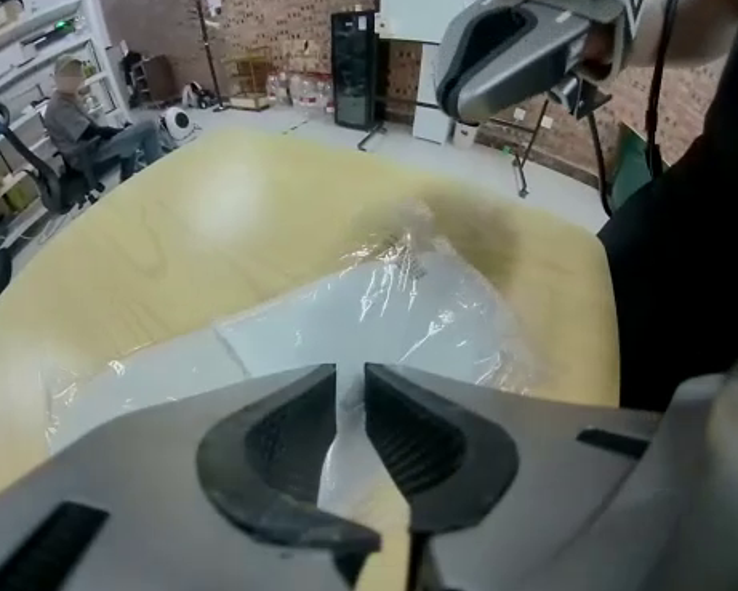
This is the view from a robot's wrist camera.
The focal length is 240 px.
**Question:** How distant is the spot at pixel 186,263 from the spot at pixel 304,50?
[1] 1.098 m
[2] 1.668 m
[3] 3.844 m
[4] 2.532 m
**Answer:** [4] 2.532 m

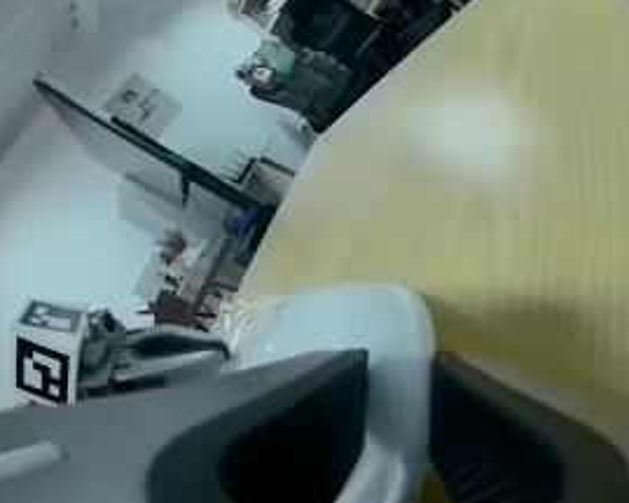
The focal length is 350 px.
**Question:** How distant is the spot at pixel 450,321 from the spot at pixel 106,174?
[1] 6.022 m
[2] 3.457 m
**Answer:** [2] 3.457 m

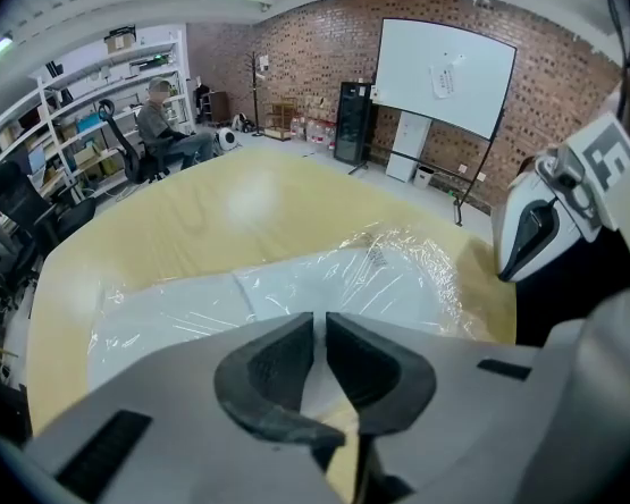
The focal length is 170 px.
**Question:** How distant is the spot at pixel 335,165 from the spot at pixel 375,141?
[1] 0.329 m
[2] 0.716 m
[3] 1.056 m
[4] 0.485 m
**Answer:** [2] 0.716 m

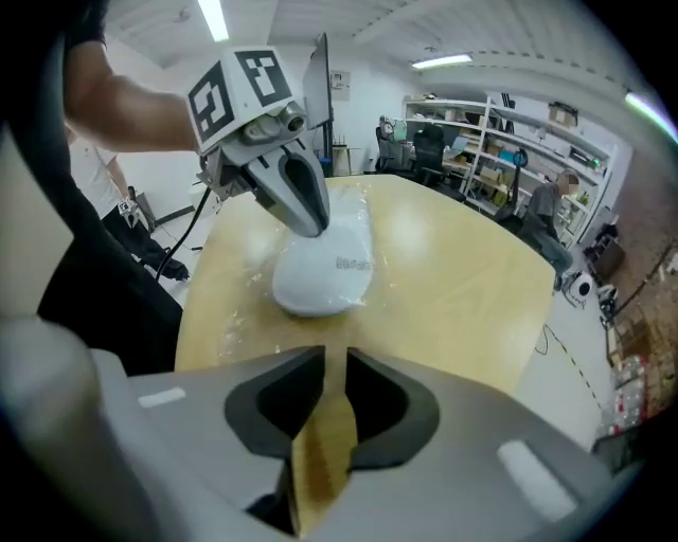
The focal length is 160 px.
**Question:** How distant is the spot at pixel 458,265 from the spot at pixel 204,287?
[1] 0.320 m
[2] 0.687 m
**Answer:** [1] 0.320 m

